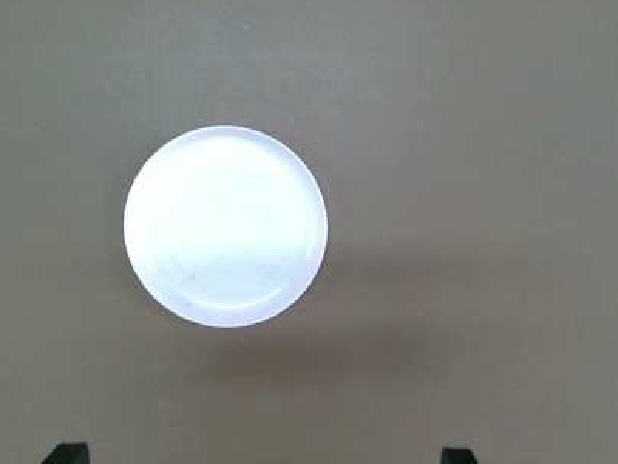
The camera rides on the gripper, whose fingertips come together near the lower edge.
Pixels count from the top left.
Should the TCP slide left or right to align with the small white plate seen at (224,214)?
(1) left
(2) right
1
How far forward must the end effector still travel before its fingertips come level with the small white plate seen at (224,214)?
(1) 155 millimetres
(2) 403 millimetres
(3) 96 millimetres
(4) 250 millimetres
2
